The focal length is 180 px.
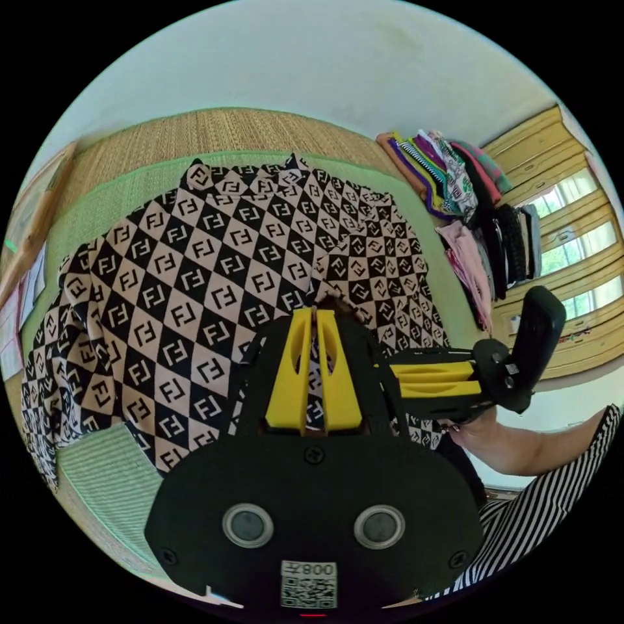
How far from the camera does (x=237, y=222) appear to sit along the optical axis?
0.213 meters

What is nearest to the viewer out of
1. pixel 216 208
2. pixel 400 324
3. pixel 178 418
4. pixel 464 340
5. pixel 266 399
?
pixel 266 399

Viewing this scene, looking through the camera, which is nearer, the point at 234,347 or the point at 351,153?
the point at 234,347

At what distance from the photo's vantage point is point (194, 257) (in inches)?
7.18

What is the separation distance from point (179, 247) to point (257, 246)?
101 mm

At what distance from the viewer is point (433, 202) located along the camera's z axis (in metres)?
0.528

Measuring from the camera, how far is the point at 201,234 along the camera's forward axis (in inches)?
7.44

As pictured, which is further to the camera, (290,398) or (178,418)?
(178,418)

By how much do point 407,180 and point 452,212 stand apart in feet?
0.746

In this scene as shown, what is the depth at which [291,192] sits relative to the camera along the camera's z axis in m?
0.255

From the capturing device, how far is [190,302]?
17.3cm

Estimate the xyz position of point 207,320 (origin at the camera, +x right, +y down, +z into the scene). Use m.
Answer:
(-0.119, 0.004, 0.179)

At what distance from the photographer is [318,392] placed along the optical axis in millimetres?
218

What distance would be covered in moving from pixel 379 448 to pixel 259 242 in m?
0.243

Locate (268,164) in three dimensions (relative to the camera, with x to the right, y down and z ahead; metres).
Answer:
(-0.085, -0.274, 0.255)

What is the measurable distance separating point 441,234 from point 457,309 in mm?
279

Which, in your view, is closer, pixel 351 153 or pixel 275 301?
pixel 275 301

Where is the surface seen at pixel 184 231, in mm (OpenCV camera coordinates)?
(-164, -108, 179)

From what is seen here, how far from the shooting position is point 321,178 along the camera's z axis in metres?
0.280

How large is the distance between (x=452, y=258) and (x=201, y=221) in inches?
27.60

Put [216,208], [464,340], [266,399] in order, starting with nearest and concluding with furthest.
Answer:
[266,399] < [216,208] < [464,340]

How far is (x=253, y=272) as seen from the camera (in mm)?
211

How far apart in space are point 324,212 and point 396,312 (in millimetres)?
216
